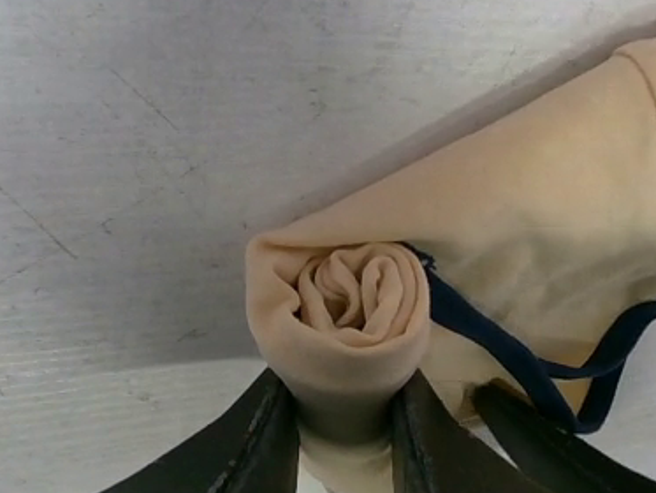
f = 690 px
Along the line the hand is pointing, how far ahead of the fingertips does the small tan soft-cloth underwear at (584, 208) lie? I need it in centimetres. I'd say 2.0 cm.
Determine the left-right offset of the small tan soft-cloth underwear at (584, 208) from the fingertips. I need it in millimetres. About 47 mm to the right, I think.
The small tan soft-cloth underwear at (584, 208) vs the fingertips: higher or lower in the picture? The small tan soft-cloth underwear at (584, 208) is higher in the picture.
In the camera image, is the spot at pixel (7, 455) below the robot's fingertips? Yes.
